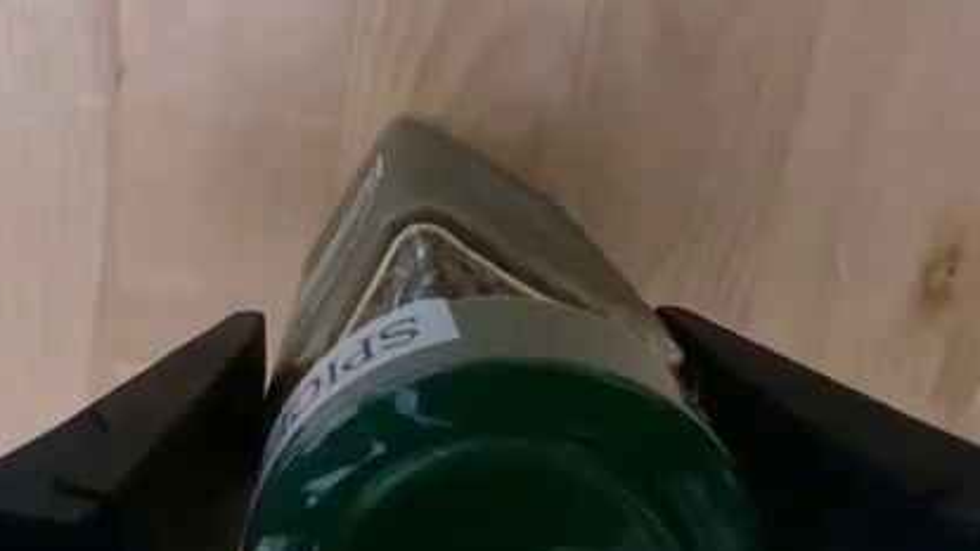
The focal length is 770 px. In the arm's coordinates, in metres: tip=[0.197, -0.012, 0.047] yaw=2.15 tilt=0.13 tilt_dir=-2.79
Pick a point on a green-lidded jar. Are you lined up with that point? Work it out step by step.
Green-lidded jar: at (500, 410)
Going straight down, the gripper lands at: (453, 358)
Error right in the image ≈ -0.002 m
Error up in the image ≈ 0.014 m (as if seen from straight overhead; perspective puts the point's pixel below the landing spot)
Image right, in the arm's axes = (cos(yaw), sin(yaw)) = (cos(2.15), sin(2.15)) = (-0.547, 0.837)
Image up, in the arm's axes = (-sin(yaw), cos(yaw)) = (-0.837, -0.547)
Move = error right × image right + error up × image up = -0.002 × (-0.547, 0.837) + 0.014 × (-0.837, -0.547) = (-0.011, -0.009) m
Target = tip + move = (0.197, -0.012) + (-0.011, -0.009) = (0.186, -0.021) m
Distance to move = √((-0.011)² + (-0.009)²) = 0.014 m
Lined up (within 0.02 m)? 0.014 < 0.02, so yes
